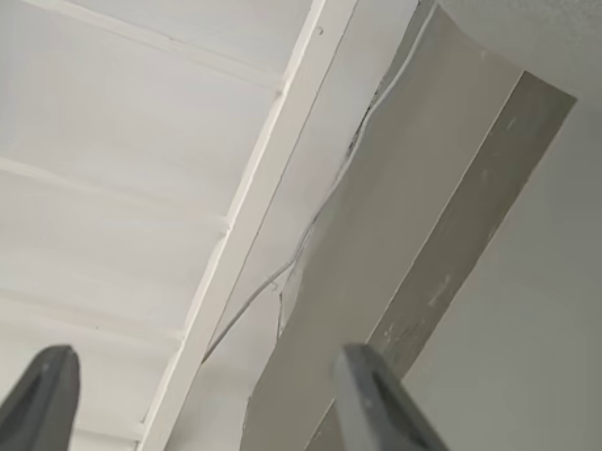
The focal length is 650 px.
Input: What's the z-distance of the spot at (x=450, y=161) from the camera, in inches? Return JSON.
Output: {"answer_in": 30.8}
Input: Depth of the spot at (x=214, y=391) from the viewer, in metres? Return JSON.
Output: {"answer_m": 1.102}
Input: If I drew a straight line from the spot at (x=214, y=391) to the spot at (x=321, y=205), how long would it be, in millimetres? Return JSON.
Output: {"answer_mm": 371}
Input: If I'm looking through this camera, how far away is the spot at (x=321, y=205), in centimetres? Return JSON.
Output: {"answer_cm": 109.3}
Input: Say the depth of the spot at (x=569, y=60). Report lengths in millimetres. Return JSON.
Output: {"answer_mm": 336}
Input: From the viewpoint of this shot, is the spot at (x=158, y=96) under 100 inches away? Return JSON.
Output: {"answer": true}
